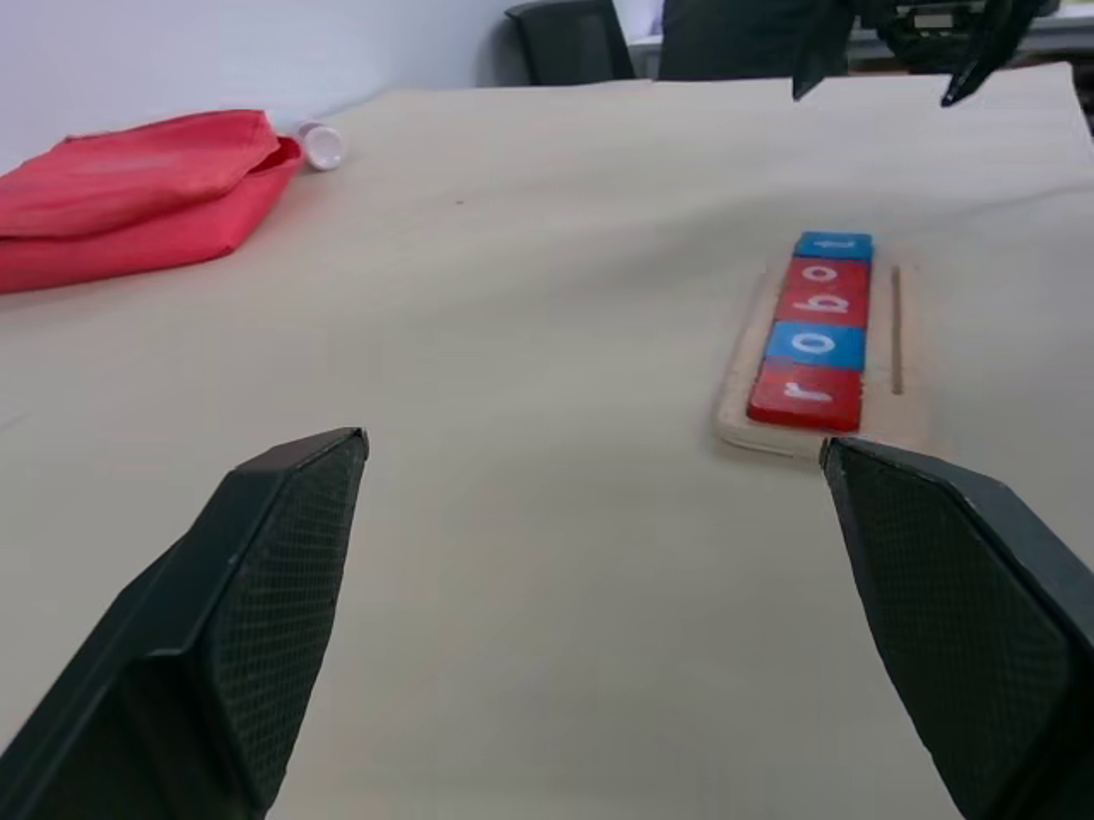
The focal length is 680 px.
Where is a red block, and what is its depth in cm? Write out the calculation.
Position in the image: (807, 397)
Endpoints: (753, 390), (860, 404)
Size in the image = sqrt((860 - 753)^2 + (404 - 390)^2) = 108 px
Actual size ≈ 3.2 cm
Depth = focal length * actual size / size in the image = 680 * 3.2 / 108 = 20.1 cm
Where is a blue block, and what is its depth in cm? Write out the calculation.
Position in the image: (826, 345)
Endpoints: (769, 338), (864, 350)
Size in the image = sqrt((864 - 769)^2 + (350 - 338)^2) = 96 px
Actual size ≈ 3.1 cm
Depth = focal length * actual size / size in the image = 680 * 3.1 / 96 = 22.0 cm
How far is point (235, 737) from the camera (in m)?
0.061
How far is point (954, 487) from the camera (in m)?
0.072
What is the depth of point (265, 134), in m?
0.444
